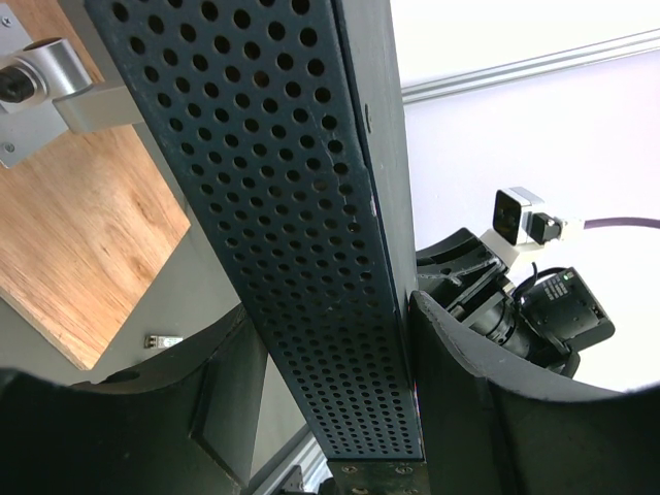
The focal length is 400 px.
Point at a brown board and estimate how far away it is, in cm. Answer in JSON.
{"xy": [93, 221], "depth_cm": 38.0}
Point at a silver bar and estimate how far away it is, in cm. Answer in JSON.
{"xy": [637, 43], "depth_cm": 78.6}
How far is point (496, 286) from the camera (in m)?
0.337
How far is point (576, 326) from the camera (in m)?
0.361
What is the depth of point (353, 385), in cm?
13.3
